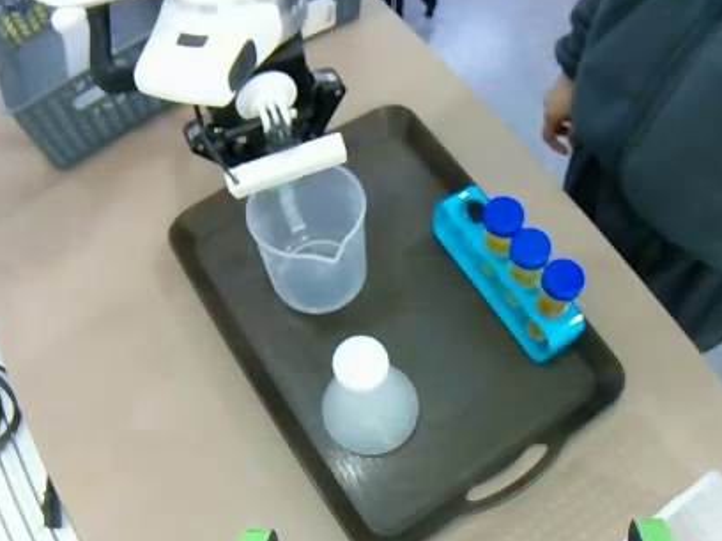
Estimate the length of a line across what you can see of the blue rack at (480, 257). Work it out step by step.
True size ≈ 17.2 cm
Opposite edges: (447, 199), (566, 347)
Size in pixels = sqrt((566 - 447)^2 + (347 - 199)^2) = 190 px
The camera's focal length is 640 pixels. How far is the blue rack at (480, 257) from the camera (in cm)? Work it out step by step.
Depth = focal length * true size / size in pixels = 640 * 17.2 / 190 = 57.9 cm
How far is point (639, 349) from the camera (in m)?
0.61
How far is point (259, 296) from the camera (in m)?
0.60
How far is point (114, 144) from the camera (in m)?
0.65
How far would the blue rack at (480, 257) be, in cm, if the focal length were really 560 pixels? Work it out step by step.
Depth = focal length * true size / size in pixels = 560 * 17.2 / 190 = 50.7 cm
